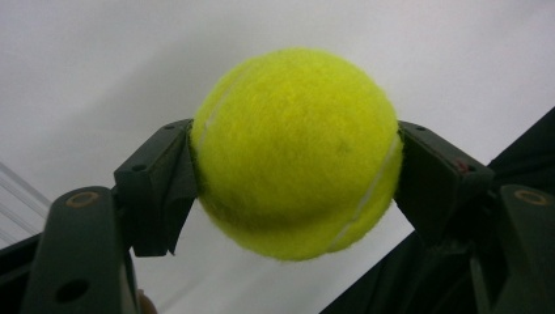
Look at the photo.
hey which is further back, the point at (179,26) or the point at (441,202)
the point at (179,26)
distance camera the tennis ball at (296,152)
6.1 centimeters
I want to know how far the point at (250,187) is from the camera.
6.4 centimeters
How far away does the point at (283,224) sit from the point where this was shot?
6.6 centimeters
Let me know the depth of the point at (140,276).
16.7 centimeters
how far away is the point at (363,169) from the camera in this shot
6.3 centimeters
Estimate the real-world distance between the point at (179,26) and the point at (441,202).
14.1 centimeters
